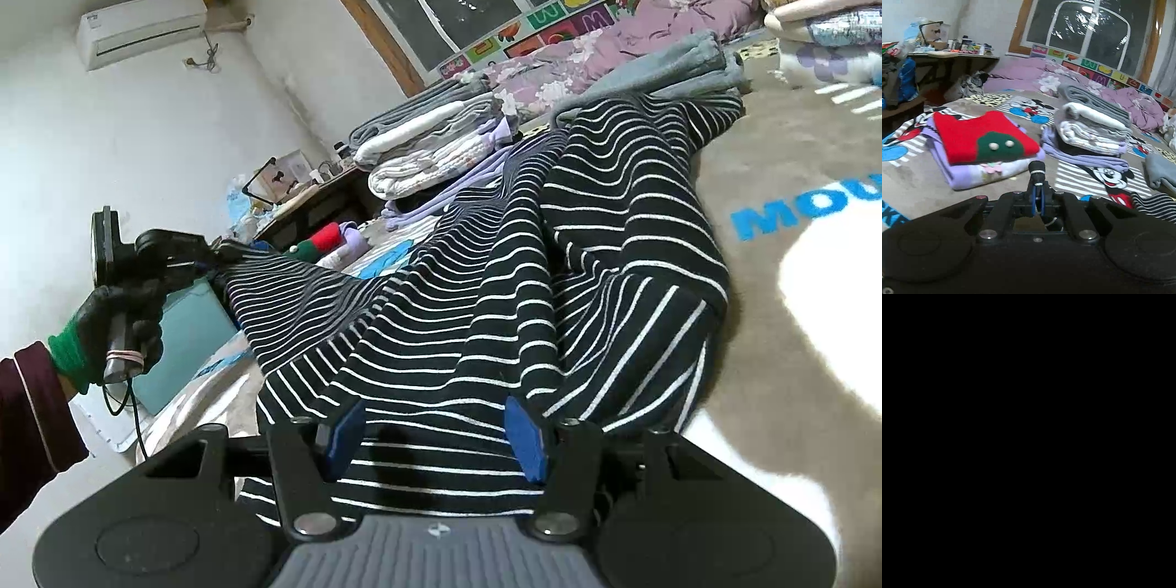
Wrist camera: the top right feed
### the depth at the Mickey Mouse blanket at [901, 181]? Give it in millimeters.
About 232mm.

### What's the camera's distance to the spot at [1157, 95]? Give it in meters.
About 1.358m.

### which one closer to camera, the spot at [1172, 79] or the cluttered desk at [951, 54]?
The cluttered desk at [951, 54].

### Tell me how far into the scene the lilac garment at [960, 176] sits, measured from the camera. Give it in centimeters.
About 25.0cm.

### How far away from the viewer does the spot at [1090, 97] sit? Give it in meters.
About 0.411m.

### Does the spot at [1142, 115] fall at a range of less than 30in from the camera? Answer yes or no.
No.

